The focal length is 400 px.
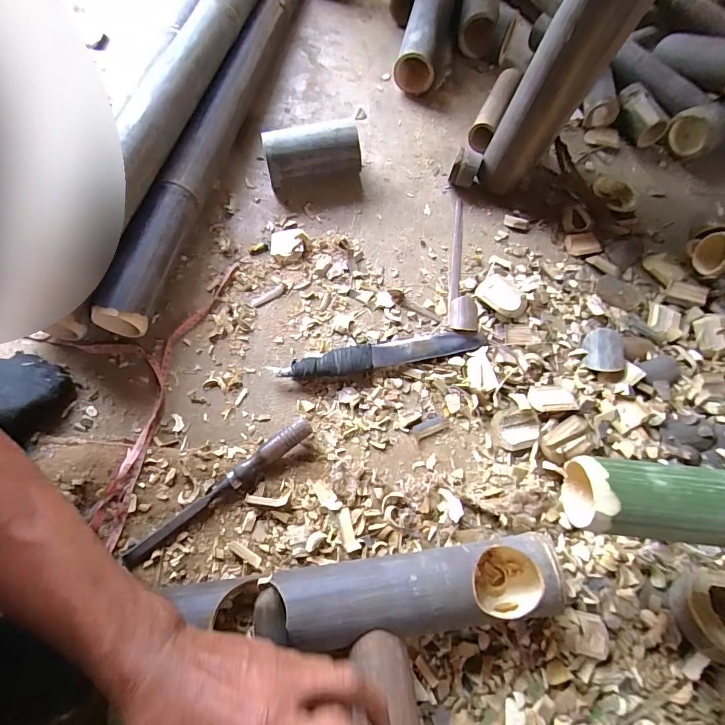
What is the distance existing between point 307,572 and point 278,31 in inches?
33.84

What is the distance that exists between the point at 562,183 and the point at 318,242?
40.1cm

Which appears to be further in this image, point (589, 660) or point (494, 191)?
point (494, 191)

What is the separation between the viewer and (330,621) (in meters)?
0.362

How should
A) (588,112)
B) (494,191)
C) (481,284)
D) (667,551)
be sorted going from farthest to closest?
(588,112), (494,191), (481,284), (667,551)

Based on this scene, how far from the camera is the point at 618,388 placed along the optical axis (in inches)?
20.00

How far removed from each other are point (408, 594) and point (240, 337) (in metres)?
0.366

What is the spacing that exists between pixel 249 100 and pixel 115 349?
0.448 m

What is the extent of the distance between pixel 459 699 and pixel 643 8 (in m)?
0.767

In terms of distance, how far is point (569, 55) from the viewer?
47.3 centimetres

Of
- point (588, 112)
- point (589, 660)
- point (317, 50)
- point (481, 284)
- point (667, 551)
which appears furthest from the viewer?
point (317, 50)

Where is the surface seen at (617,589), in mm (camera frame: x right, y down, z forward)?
(268, 239, 424)

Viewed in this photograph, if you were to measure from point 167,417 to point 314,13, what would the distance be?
849 mm

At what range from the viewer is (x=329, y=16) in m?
0.806

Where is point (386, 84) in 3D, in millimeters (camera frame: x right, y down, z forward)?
(43, -503, 730)

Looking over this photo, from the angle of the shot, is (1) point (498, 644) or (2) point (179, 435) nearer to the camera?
(1) point (498, 644)

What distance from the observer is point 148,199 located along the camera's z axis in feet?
1.701

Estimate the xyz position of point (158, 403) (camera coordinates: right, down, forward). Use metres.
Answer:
(-0.257, 0.051, 0.508)

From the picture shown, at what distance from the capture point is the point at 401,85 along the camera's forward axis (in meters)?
0.722

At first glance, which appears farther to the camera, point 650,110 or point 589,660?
point 650,110

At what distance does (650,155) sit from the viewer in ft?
2.230

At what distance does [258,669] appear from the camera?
0.877 ft

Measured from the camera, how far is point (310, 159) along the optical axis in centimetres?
59.3
